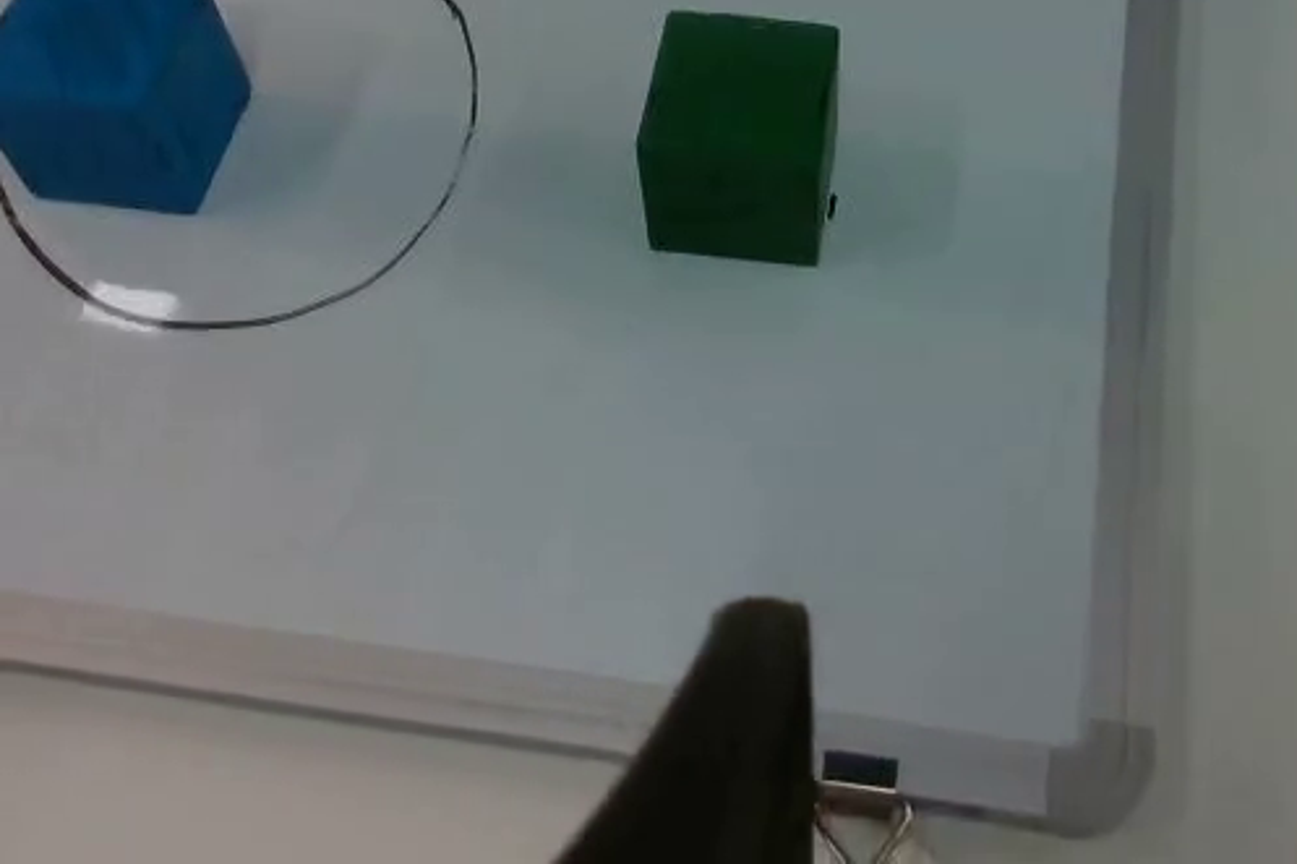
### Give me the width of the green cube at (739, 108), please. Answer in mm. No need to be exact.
The breadth of the green cube at (739, 108) is about 51 mm.

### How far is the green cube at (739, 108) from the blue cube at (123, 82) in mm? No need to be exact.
The distance separating the green cube at (739, 108) and the blue cube at (123, 82) is roughly 163 mm.

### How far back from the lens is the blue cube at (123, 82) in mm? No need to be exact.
Along the camera's viewing axis, the blue cube at (123, 82) is 424 mm out.

